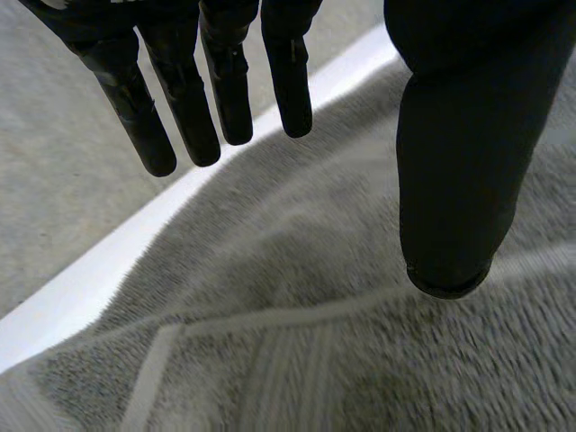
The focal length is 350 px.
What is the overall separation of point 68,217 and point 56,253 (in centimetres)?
4.9

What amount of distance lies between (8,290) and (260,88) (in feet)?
1.589

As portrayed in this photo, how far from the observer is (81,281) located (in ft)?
1.349

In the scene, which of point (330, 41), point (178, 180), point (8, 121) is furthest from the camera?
point (330, 41)

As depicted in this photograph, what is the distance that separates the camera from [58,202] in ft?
1.493

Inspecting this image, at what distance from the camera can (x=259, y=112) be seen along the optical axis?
2.100 ft

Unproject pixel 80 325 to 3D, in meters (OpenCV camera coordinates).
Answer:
(-0.203, 0.104, 0.341)

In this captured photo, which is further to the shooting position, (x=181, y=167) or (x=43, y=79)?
(x=181, y=167)

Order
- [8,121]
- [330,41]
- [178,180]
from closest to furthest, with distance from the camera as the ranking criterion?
[8,121] < [178,180] < [330,41]

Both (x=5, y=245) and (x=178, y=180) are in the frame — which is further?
(x=178, y=180)

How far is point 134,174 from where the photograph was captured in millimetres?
513

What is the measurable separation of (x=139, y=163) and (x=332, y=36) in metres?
0.493

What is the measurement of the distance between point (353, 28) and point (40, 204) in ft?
2.304

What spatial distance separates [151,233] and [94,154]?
14.8 centimetres

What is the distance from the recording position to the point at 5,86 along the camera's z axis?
1.358 ft

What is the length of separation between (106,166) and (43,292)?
0.180m

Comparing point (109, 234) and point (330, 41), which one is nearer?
point (109, 234)

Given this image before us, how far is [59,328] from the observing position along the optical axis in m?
0.351

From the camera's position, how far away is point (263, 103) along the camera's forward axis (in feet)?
2.119

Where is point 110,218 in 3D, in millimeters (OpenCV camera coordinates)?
(-252, -1, 495)

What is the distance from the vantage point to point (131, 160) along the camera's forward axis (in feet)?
1.671

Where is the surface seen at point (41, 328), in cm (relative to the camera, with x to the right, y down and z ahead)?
(-25.6, 11.4, 36.3)

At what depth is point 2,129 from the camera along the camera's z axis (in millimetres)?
414
